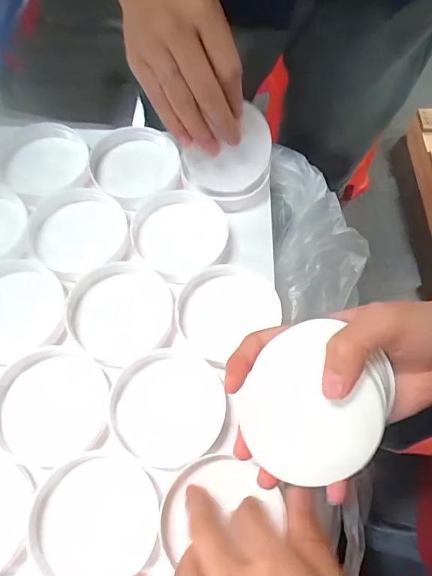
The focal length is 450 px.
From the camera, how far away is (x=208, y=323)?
1.107ft

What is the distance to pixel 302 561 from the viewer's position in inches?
8.24

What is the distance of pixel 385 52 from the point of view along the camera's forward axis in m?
0.474

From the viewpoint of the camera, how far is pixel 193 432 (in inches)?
12.01

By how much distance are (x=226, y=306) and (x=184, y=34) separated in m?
0.193

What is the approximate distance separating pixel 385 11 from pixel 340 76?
2.91 inches

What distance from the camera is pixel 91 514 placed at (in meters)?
0.284

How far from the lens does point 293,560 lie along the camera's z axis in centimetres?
20.8

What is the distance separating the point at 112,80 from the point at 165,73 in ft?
0.633

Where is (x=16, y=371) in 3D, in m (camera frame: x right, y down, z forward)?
(-0.138, 0.058, 0.311)

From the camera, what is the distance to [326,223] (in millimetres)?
404

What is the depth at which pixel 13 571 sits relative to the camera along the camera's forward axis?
0.895 feet

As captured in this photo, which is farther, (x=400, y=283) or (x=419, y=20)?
(x=400, y=283)

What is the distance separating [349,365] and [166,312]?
15.7 cm

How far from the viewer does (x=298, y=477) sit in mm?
237

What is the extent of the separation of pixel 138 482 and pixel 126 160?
0.262 metres

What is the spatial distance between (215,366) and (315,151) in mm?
421

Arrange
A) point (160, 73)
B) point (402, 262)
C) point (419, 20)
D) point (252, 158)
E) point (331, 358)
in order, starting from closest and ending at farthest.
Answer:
point (331, 358) → point (160, 73) → point (252, 158) → point (419, 20) → point (402, 262)

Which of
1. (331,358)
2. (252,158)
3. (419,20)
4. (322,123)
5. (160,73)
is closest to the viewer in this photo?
(331,358)

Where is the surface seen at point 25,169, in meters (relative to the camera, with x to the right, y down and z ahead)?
(-0.172, -0.107, 0.404)

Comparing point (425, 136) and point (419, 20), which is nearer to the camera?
point (419, 20)

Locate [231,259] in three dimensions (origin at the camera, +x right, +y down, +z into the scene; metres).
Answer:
(0.012, -0.023, 0.364)

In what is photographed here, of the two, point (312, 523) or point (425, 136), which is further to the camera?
point (425, 136)
